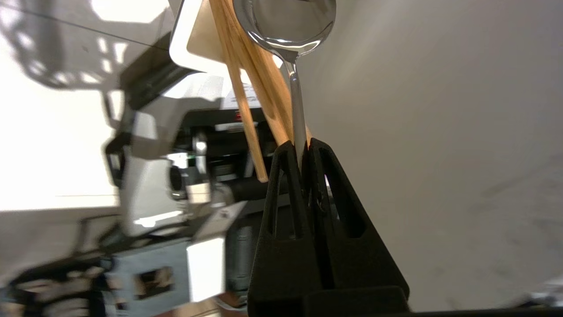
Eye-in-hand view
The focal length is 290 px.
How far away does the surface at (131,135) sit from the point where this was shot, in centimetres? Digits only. 62.0
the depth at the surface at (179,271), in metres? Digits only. 0.441
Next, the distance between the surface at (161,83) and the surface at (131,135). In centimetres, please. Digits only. 14.1
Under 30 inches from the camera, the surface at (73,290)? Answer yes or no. Yes
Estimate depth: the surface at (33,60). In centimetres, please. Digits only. 64.2
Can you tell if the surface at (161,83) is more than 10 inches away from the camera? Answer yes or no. Yes
